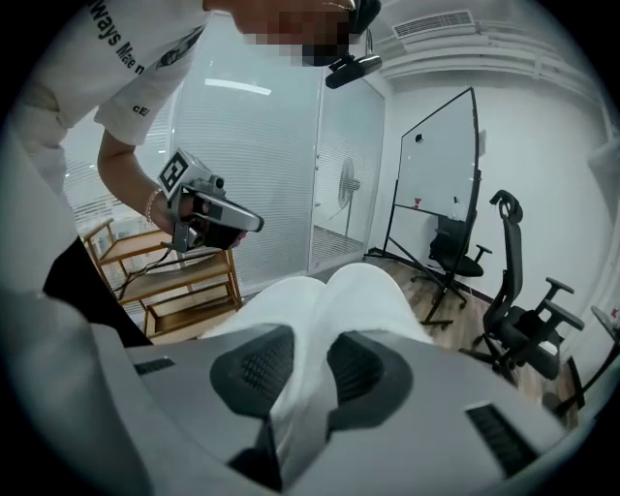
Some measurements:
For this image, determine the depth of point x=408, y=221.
approximately 180.2 centimeters

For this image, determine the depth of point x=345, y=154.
approximately 139.3 centimeters

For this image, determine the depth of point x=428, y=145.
approximately 83.6 centimeters

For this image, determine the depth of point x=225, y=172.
approximately 81.4 centimeters

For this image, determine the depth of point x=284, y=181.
approximately 109.4 centimeters

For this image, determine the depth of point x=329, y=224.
approximately 154.8 centimeters

